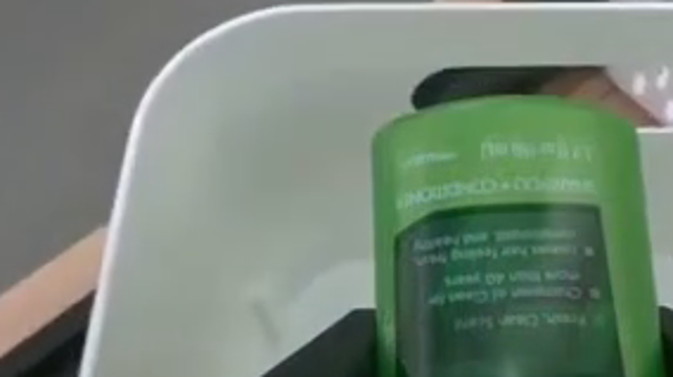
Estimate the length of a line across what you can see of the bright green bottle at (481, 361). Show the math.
Real size ~ 3.3 cm
Edge pixels: (377, 361), (662, 361)
Size in pixels = 662 - 377 = 285 px
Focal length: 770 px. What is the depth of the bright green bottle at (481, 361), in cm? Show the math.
Depth = focal length * real size / size in pixels = 770 * 3.3 / 285 = 8.9 cm
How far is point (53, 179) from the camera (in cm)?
113.6
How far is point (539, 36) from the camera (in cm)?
12.4
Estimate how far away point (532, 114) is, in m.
0.095
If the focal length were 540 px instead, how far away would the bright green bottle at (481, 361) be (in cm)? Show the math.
Depth = focal length * real size / size in pixels = 540 * 3.3 / 285 = 6.3 cm
